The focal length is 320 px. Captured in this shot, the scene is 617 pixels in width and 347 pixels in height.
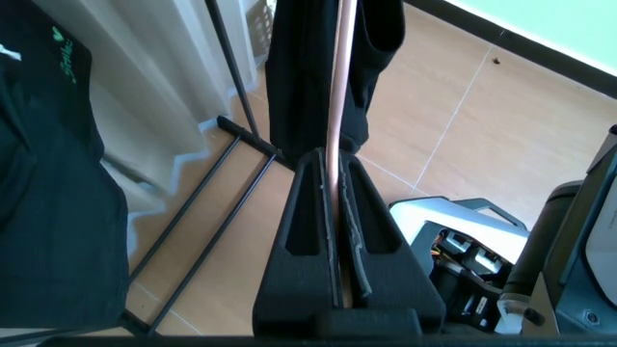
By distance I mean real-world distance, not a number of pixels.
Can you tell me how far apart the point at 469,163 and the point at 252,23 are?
1.024 metres

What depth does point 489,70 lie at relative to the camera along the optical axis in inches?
55.88

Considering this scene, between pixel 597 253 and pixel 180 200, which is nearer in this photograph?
pixel 597 253

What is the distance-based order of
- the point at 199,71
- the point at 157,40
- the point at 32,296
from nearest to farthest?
the point at 32,296 < the point at 157,40 < the point at 199,71

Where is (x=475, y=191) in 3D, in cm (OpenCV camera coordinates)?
(66.3, 6.7, 122.0)

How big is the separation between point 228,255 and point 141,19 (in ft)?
2.609

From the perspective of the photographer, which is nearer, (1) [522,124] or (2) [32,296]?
(2) [32,296]

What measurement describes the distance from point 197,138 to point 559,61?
5.082 feet

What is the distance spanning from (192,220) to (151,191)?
0.601 ft

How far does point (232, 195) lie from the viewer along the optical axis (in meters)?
1.242

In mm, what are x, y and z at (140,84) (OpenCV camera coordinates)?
(-423, -231, 808)

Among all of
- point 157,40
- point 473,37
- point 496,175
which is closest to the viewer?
point 157,40

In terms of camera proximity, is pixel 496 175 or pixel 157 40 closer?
pixel 157 40

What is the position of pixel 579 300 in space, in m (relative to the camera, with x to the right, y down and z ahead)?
(0.232, 0.107, 0.264)

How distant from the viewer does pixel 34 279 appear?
0.373 meters

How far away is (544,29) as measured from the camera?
1.295 meters

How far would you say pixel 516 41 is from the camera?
4.590 ft

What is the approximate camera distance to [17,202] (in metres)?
0.368

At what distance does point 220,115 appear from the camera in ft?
4.278

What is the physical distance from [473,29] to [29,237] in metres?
1.745

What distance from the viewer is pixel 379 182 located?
124.5 centimetres

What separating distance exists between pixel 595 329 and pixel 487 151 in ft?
3.801

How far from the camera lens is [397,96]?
1.390 meters
